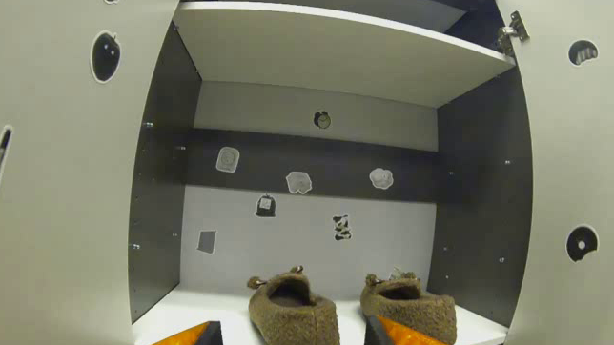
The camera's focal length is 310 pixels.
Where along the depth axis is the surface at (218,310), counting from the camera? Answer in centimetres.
40.0 centimetres.
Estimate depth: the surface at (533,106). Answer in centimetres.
31.9 centimetres.
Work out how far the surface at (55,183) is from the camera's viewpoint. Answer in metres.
0.139 metres.
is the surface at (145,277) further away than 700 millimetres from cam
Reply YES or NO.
NO.
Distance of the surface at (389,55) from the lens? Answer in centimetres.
41.9 centimetres.
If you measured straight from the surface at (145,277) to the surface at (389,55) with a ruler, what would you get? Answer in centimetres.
49.5 centimetres.
